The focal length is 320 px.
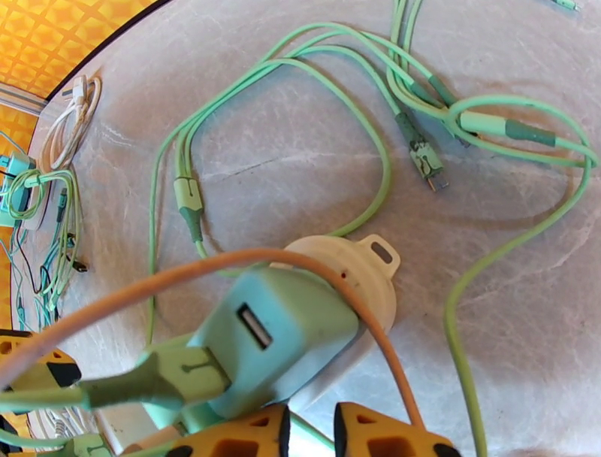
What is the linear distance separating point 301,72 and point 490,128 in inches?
4.41

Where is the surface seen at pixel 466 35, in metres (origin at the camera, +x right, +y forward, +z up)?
(0.084, 0.125, 0.114)

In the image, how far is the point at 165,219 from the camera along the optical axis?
190 mm

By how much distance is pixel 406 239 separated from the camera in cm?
13.3

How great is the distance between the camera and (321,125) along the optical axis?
153mm

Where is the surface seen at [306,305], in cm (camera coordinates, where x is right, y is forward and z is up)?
(-0.1, 7.8, -1.5)

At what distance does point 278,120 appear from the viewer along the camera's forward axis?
0.537 ft

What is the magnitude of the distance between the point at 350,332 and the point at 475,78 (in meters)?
0.134

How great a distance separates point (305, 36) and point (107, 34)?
39.6 centimetres

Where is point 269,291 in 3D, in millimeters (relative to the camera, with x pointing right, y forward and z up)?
(-10, 74, -11)

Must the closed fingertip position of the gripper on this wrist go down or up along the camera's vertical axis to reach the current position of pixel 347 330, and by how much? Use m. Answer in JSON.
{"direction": "up", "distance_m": 0.025}

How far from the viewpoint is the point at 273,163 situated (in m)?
0.162

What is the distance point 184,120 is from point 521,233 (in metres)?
0.213

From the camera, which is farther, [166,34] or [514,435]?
[166,34]

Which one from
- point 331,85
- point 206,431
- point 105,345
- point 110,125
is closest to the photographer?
point 206,431

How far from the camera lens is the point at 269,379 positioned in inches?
2.80

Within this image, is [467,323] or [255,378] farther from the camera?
[467,323]

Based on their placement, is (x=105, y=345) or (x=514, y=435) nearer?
(x=514, y=435)

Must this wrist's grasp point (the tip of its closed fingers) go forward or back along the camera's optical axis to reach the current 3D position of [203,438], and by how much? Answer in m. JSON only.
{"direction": "back", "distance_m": 0.026}

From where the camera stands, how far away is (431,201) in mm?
130

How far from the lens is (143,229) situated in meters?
0.199

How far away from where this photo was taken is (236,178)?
0.558 feet

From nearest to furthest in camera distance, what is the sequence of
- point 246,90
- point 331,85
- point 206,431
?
point 206,431 → point 331,85 → point 246,90

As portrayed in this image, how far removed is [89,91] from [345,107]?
356 millimetres

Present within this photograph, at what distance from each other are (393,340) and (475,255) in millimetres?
51

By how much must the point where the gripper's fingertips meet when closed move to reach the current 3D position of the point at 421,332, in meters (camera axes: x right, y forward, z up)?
(0.044, 0.037, 0.012)

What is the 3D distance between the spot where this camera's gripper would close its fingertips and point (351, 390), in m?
0.051
